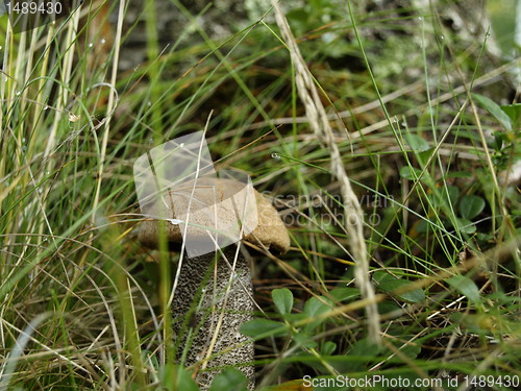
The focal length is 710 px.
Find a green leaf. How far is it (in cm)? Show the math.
Position in the image: (264, 328)
Endpoints: (241, 327), (287, 328)
Size in pixels = √((287 - 241)² + (328 - 327)²) = 46 px
Real size ≈ 2.2 cm
Depth = focal length × real size / size in pixels = 710 × 2.2 / 46 = 34.0 cm
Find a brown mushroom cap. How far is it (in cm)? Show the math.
Position in the image: (211, 196)
Endpoints: (150, 208), (281, 220)
Size in pixels = √((281 - 150)² + (220 - 208)²) = 132 px
Real size ≈ 7.8 cm
Depth = focal length × real size / size in pixels = 710 × 7.8 / 132 = 42.0 cm
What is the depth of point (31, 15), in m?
0.490
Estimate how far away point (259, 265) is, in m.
0.541
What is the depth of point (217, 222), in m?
0.397
